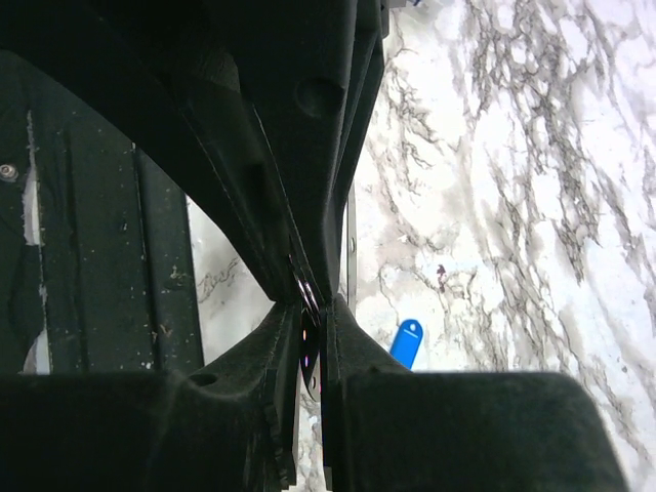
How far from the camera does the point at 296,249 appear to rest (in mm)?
106

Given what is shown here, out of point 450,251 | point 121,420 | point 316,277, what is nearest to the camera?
point 121,420

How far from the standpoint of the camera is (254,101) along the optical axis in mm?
69

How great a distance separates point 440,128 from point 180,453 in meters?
0.390

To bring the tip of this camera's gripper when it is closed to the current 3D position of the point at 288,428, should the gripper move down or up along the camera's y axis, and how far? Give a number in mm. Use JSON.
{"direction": "down", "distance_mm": 23}

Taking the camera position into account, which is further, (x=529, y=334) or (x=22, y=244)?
(x=529, y=334)

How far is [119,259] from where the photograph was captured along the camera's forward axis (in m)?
0.277

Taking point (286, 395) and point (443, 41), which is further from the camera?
point (443, 41)

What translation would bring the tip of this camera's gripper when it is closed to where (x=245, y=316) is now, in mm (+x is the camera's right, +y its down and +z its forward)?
(-58, 30, 149)

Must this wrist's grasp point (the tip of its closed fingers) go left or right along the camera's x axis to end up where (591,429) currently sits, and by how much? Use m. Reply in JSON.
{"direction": "right", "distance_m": 0.026}

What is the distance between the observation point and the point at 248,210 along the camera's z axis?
97mm

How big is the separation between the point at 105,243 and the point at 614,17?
2.099 ft

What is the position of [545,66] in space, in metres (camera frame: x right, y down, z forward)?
(0.244, -0.207, 0.451)

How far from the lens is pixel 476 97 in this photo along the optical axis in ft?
1.335

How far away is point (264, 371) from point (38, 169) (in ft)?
0.896

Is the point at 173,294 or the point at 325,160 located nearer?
the point at 325,160

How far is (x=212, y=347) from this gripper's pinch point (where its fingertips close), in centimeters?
16.8

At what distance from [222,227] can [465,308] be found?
30.9cm

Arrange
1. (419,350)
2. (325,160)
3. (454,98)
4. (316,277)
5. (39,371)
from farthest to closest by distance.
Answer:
1. (454,98)
2. (419,350)
3. (39,371)
4. (316,277)
5. (325,160)

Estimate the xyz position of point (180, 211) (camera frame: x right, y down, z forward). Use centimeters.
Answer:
(-11.1, -2.8, 29.7)

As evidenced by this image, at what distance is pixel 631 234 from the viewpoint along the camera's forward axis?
0.458m

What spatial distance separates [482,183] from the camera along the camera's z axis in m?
0.393

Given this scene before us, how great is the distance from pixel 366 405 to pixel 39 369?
0.291 metres

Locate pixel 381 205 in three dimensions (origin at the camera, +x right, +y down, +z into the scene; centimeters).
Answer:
(4.4, -3.8, 35.1)

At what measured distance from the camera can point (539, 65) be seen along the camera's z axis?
1.469 ft

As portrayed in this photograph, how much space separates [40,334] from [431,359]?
0.288 metres

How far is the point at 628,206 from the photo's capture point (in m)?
0.463
